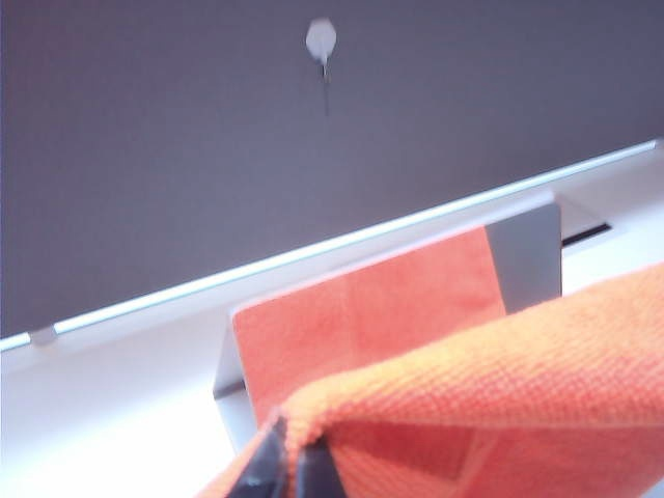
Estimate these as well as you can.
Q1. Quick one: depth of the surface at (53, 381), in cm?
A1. 43.6

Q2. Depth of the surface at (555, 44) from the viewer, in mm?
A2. 579

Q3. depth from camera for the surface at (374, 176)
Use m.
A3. 0.556

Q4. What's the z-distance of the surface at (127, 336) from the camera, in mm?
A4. 480

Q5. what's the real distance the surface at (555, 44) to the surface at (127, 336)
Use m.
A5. 0.596

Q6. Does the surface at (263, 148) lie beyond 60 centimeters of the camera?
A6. nope

